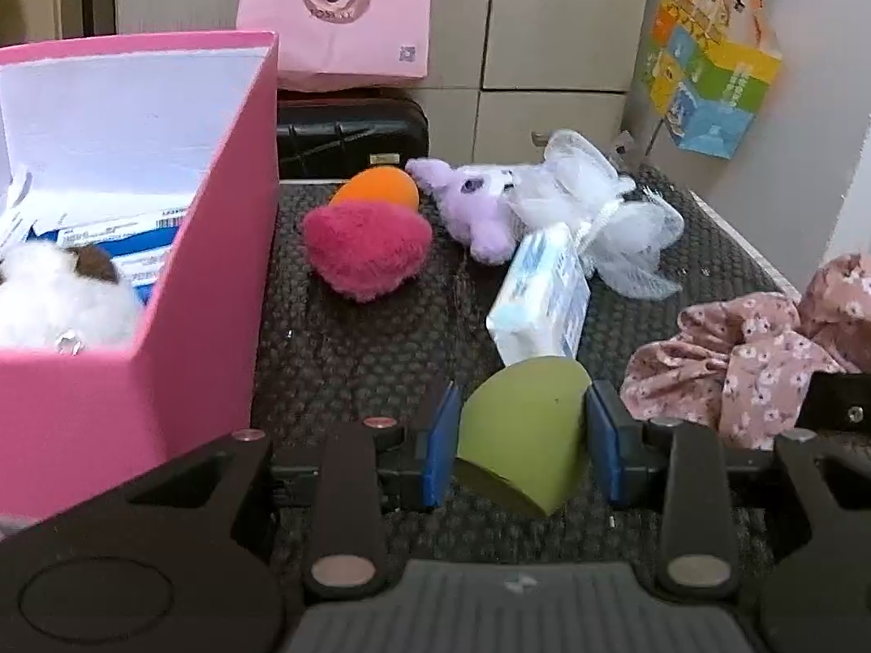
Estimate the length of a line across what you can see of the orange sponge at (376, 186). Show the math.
Physical size ≈ 4.3 cm
Edge pixels: (343, 184), (417, 189)
Size in pixels = √((417 − 343)² + (189 − 184)²) = 74 px
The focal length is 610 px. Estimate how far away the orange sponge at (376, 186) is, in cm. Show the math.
Depth = focal length × physical size / size in pixels = 610 × 4.3 / 74 = 35.4 cm
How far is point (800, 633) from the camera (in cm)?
4.7
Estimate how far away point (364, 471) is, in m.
0.085
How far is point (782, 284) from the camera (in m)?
0.383
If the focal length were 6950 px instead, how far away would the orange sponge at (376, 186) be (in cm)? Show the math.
Depth = focal length × physical size / size in pixels = 6950 × 4.3 / 74 = 403.9 cm
